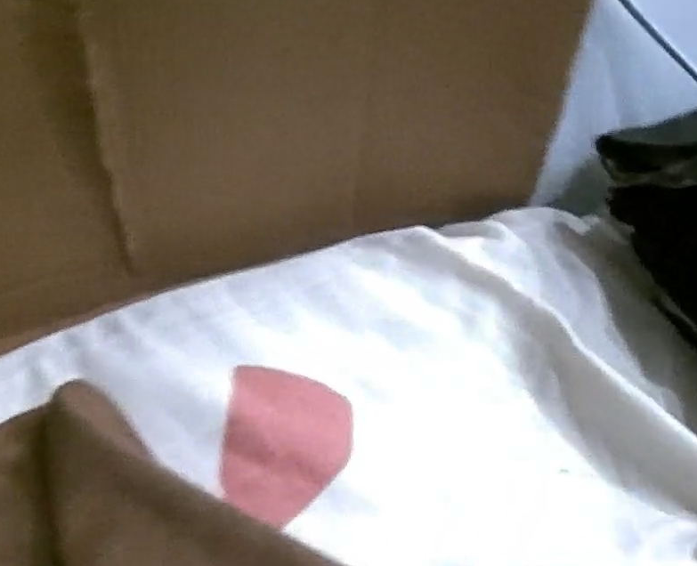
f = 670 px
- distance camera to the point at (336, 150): 30.5 cm
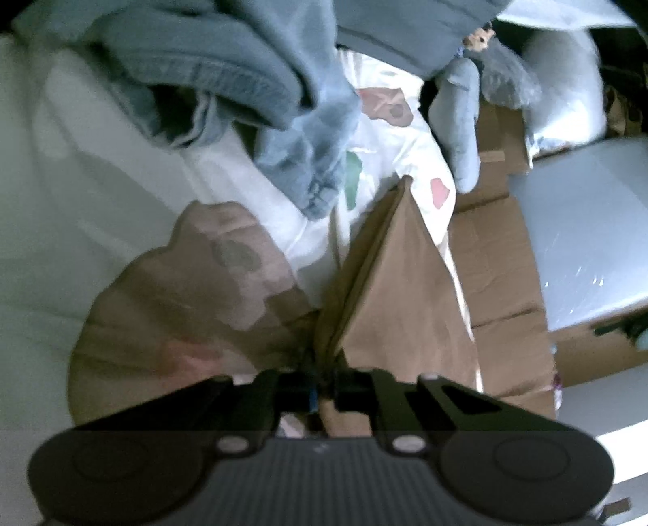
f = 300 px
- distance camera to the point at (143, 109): 11.4 cm
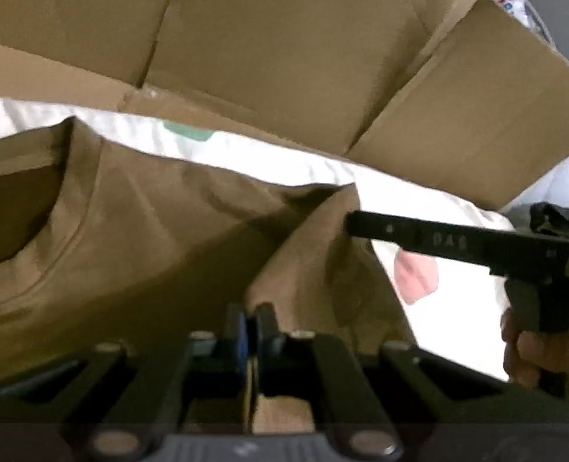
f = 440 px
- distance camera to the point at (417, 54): 33.6 cm
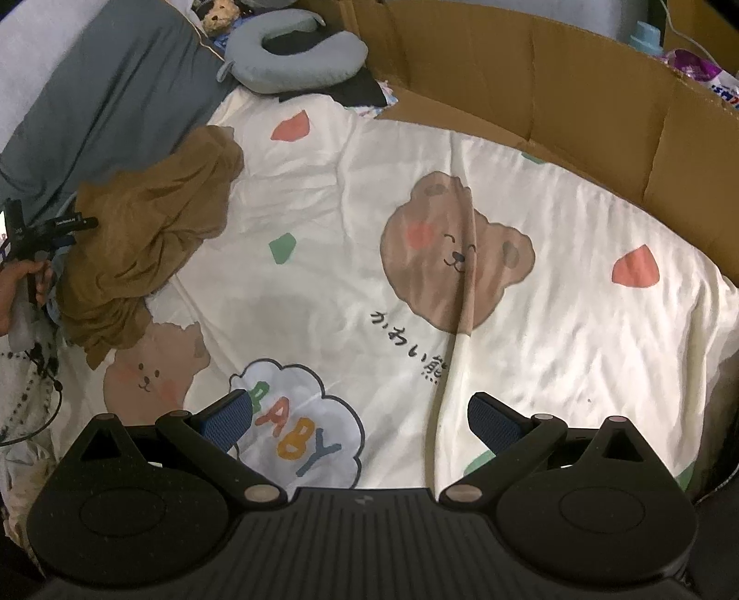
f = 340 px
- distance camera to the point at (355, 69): 51.9 cm
